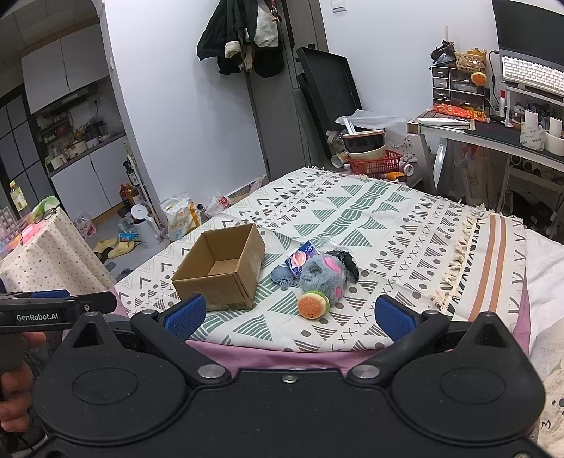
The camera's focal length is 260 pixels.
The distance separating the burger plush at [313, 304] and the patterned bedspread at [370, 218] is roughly 34.7 cm.
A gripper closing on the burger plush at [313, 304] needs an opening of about 6.2 cm.
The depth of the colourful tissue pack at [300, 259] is 56.6 cm.
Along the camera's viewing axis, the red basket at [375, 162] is 91.5 cm out.
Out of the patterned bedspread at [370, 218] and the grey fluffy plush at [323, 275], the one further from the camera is the patterned bedspread.
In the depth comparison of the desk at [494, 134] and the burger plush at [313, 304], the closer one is the burger plush.
